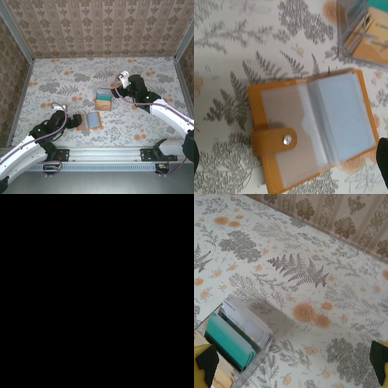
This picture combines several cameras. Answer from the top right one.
From the fingertips, the distance to the card holder located at (313, 127) comes to 113 mm.
